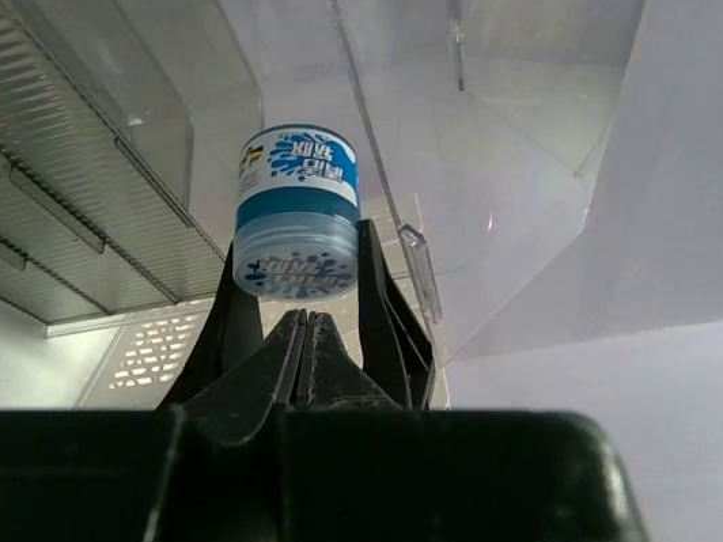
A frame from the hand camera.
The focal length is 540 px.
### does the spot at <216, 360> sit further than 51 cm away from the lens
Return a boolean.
False

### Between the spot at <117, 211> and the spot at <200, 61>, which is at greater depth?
The spot at <200, 61>.

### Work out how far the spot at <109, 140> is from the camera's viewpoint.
21.6 cm.

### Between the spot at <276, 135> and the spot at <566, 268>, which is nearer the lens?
The spot at <276, 135>.

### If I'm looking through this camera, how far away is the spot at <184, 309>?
36.5 cm.

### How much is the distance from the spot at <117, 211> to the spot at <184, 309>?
12.0 cm.

